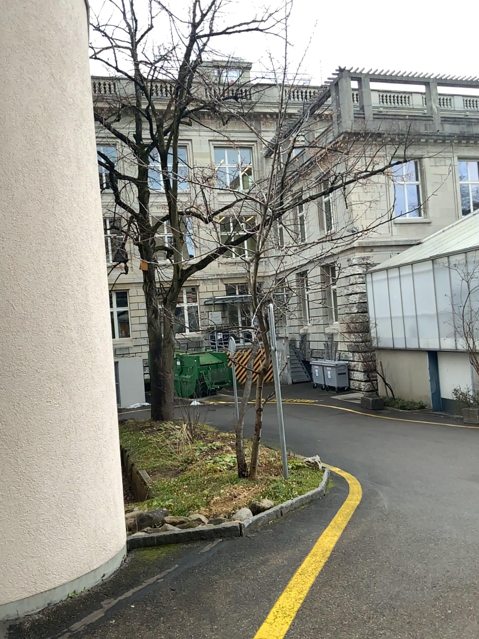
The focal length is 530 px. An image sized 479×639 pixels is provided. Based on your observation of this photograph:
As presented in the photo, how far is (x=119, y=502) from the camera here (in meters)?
3.96

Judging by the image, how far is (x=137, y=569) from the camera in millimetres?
3816

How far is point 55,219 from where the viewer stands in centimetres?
356

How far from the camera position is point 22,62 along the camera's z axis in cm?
343

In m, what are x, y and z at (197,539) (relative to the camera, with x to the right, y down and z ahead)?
(-0.35, 1.91, 4.47)

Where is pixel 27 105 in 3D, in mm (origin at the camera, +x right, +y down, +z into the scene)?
(-1362, -1340, 3428)

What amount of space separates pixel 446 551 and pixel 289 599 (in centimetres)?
135

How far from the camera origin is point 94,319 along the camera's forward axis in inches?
157

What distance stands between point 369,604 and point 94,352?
246 cm

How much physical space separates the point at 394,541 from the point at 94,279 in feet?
9.97

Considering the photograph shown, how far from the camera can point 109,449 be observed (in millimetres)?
3916

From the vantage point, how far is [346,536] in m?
4.24

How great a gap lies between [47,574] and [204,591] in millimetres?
992

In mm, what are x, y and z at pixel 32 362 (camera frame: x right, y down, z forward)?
(-1283, 308, 3307)

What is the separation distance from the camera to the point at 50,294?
3.47m

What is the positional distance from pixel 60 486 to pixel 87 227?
1.81 meters

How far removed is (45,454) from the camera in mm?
3334
